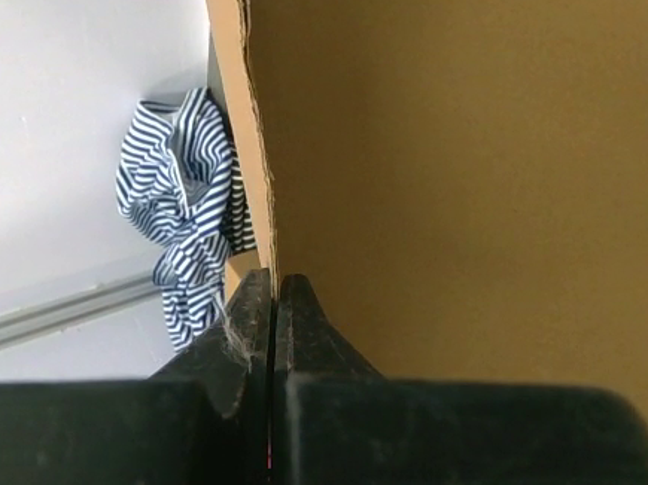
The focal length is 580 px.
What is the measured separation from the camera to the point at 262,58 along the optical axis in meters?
0.17

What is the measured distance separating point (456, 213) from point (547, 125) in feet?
0.17

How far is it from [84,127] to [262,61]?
0.50 m

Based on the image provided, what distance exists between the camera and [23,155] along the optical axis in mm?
587

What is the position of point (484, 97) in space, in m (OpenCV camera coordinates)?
(0.057, -0.052, 0.209)

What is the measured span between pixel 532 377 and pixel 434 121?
4.05 inches

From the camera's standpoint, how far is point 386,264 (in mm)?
198

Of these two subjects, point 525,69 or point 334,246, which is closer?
point 334,246

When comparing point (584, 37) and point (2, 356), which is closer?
point (584, 37)

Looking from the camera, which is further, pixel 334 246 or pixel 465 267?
pixel 465 267

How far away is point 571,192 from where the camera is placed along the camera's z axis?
8.93 inches

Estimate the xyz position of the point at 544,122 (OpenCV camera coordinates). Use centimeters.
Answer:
(8.1, -4.5, 22.0)

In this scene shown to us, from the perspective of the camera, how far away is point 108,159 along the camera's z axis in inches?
25.59

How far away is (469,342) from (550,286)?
4.0 cm

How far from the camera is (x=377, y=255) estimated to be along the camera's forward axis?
0.644 ft

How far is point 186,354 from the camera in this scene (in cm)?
9.0

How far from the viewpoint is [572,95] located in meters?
0.22

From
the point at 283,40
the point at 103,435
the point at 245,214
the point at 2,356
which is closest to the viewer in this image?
the point at 103,435

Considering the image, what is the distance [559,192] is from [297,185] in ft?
0.34

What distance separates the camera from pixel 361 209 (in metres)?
0.19

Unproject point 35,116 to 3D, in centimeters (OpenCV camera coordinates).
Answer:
(-29.4, -12.8, 56.5)

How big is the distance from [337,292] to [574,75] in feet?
0.41

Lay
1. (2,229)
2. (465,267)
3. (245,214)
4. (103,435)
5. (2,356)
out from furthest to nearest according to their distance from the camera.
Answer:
(2,356)
(2,229)
(245,214)
(465,267)
(103,435)
